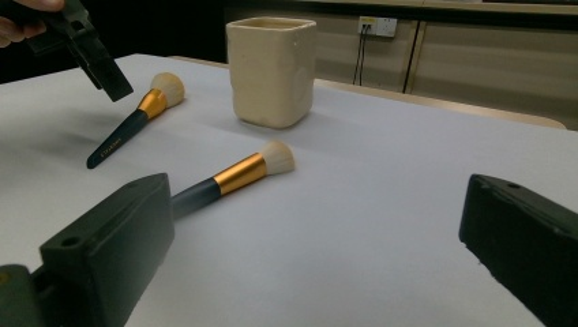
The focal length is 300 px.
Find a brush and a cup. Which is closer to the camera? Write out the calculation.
Brush: at (165, 96), depth ≈ 38.0 cm
Cup: at (271, 42), depth ≈ 28.6 cm
Depths: 28.6 < 38.0
Answer: cup
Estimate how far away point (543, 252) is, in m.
0.065
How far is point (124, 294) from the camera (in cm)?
6.5
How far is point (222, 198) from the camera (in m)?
0.238
